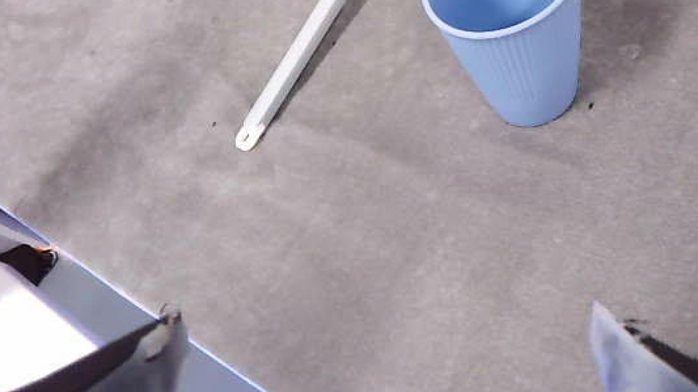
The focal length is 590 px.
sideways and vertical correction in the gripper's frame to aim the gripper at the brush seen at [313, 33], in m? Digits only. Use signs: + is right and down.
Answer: [-0.065, -0.036]
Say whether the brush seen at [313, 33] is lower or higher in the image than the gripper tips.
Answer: higher
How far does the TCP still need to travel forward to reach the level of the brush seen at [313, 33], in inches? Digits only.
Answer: 15.0
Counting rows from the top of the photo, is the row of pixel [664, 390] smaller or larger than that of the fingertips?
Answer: larger
